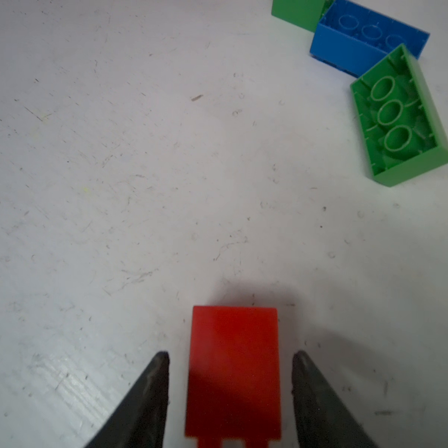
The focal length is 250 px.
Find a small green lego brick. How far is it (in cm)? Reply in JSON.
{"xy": [400, 123], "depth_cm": 13.4}
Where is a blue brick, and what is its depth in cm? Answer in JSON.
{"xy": [358, 34], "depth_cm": 16.2}
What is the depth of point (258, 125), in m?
0.161
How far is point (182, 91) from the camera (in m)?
0.171
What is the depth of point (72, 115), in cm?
16.3
